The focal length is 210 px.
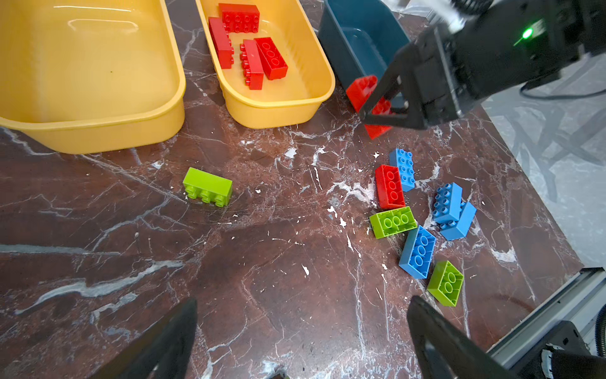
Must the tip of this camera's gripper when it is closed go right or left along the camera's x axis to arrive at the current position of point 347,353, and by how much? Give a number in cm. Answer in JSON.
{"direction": "right", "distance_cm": 5.3}

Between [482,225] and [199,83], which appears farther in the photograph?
[482,225]

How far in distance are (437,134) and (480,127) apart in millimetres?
160

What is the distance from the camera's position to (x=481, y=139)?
500 mm

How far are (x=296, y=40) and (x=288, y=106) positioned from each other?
0.175 meters

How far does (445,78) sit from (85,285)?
35.4 centimetres

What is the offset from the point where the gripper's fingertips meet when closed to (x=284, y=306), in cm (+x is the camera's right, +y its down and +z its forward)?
(-1.9, 7.7, 15.2)

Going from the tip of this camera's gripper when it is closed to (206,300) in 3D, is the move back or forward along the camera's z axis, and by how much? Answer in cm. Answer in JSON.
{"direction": "forward", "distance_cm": 13.1}

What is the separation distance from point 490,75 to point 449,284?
0.260 meters

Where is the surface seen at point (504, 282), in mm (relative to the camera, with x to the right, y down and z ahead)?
(345, 149, 362)

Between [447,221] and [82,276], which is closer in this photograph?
[82,276]

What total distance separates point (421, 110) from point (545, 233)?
505 millimetres

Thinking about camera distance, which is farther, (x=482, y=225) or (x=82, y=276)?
(x=482, y=225)

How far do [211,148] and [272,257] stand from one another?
15.8 centimetres

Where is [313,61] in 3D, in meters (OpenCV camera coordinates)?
(0.018, -0.191, 0.345)

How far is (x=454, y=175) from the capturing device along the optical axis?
42.4 centimetres

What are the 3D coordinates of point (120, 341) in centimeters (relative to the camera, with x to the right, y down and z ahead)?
(-16.7, 13.1, 19.4)

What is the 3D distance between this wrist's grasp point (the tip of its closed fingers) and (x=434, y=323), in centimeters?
5.2

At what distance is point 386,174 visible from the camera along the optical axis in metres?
0.340

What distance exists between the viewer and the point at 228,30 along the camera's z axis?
14.26 inches

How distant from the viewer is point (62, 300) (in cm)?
19.3

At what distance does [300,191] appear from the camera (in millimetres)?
306

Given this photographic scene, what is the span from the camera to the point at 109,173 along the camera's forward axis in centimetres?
24.0

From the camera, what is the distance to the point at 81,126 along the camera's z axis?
18.9cm

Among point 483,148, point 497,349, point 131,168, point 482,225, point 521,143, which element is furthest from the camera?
point 521,143

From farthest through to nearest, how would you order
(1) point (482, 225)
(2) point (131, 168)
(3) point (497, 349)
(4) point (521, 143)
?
(4) point (521, 143) → (1) point (482, 225) → (3) point (497, 349) → (2) point (131, 168)

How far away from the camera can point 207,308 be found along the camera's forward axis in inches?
8.80
